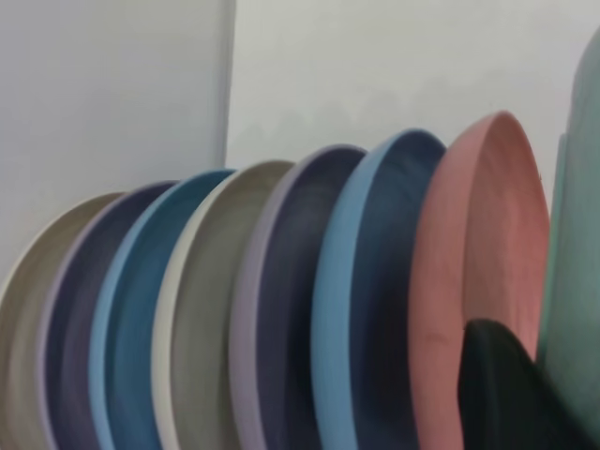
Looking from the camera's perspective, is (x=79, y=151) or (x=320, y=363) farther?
(x=79, y=151)

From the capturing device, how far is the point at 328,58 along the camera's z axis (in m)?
0.464

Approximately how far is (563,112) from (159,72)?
29.9cm

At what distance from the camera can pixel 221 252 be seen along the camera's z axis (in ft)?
0.850

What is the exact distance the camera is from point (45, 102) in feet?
1.229

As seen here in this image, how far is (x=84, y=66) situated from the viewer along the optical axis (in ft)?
1.320

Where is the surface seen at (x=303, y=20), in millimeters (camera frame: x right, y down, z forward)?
(-3, -177, 482)

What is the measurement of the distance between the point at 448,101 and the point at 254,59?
0.590ft

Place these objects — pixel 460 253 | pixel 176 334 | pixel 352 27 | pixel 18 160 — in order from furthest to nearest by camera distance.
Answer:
pixel 352 27 > pixel 18 160 > pixel 176 334 > pixel 460 253

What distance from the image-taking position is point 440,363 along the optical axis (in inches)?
6.55

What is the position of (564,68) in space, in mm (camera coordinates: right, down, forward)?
(170, -107, 381)

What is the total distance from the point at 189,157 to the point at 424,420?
0.350 meters

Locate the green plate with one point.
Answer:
[577,300]

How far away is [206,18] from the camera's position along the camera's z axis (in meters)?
0.506

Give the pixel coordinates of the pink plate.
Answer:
(473, 281)

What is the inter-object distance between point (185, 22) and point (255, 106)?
0.091 m

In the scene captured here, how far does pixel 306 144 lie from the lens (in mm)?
458

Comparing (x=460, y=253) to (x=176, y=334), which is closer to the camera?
(x=460, y=253)

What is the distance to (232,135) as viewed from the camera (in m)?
0.495
